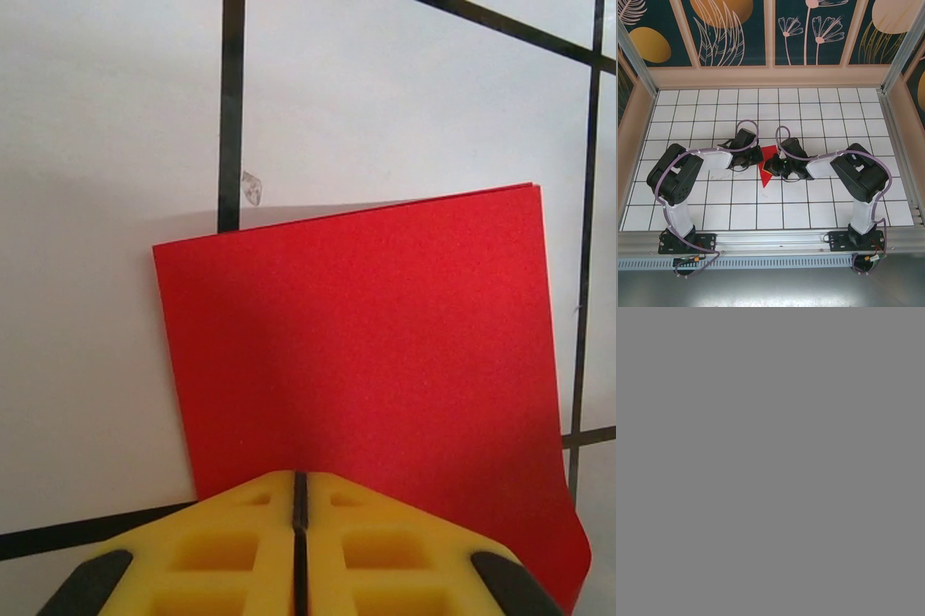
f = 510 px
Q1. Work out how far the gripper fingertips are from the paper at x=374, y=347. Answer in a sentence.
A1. Distance is 0.032 meters.

